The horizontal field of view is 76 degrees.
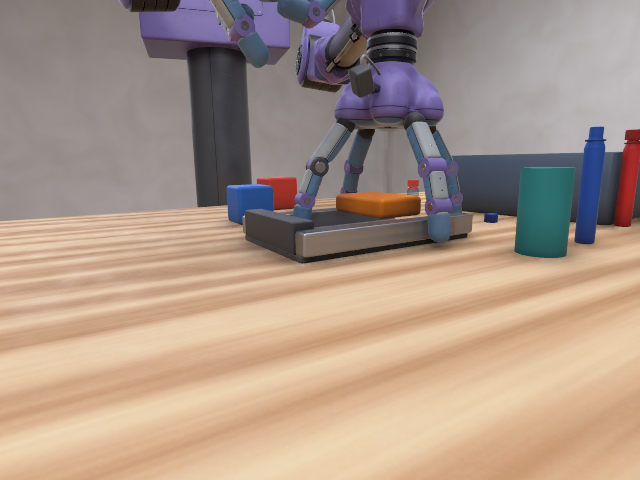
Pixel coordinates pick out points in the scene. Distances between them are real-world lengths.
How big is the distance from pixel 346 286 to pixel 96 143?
3.815 meters

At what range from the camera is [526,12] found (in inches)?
134.91

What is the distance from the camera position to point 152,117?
144.19 inches

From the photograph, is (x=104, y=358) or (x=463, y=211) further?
(x=463, y=211)

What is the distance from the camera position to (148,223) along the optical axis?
615 mm

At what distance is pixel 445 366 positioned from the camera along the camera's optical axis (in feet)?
0.582

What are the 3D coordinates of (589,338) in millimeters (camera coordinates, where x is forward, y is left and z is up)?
(203, -135, -49)

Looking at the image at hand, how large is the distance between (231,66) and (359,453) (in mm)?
1031

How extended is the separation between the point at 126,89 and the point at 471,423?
403.9cm

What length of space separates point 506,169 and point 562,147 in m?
3.222

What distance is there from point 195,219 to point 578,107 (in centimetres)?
349.3

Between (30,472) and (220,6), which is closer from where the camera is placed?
(30,472)

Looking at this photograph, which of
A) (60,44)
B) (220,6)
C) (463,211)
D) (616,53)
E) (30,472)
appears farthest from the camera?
(60,44)

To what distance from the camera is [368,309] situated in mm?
247

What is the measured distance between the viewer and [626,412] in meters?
0.144

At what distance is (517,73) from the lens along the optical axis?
3553mm

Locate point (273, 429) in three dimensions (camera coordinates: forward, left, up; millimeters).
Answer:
(137, 16, -64)

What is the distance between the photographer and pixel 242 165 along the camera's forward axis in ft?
3.477

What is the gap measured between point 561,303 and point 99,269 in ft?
1.161

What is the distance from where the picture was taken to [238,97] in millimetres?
1026

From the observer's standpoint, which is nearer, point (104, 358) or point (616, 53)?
point (104, 358)

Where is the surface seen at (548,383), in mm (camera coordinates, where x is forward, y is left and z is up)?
(163, -92, -58)

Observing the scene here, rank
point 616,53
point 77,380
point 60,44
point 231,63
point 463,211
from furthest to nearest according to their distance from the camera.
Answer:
1. point 60,44
2. point 616,53
3. point 231,63
4. point 463,211
5. point 77,380
